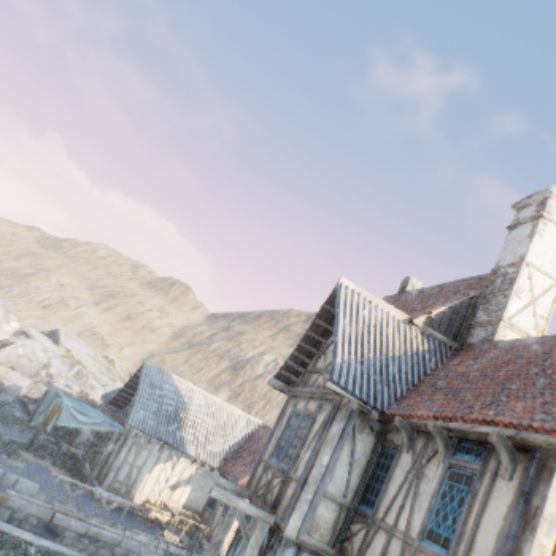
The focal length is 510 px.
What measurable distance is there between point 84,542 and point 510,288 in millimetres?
16823

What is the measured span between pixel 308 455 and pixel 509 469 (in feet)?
15.6

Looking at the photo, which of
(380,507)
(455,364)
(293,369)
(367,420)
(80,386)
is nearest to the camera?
(380,507)

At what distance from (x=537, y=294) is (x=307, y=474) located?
7.68 meters

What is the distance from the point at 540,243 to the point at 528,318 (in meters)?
2.09

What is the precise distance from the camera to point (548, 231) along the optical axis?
13.8m

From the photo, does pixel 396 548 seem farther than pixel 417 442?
No

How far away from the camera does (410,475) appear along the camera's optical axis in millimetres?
9185

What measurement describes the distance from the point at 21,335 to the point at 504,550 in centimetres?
3760

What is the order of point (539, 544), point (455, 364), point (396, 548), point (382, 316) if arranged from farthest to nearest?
1. point (382, 316)
2. point (455, 364)
3. point (396, 548)
4. point (539, 544)

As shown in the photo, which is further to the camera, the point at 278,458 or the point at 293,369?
the point at 293,369

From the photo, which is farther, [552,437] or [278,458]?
[278,458]

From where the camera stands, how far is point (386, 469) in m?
10.0

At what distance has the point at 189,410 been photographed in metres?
25.9

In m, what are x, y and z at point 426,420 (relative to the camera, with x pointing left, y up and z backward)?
(-2.64, -2.56, -8.97)

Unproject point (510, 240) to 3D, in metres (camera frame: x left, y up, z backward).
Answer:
(-6.56, 0.99, -14.53)

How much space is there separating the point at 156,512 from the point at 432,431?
1825 centimetres

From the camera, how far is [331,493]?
1027 cm

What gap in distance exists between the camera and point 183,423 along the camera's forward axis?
25085 mm

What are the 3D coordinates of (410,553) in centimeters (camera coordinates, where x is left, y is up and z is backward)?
(-213, -445, -798)

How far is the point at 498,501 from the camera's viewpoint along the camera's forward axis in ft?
23.0

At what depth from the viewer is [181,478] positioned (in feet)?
79.6

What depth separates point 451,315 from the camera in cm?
1432
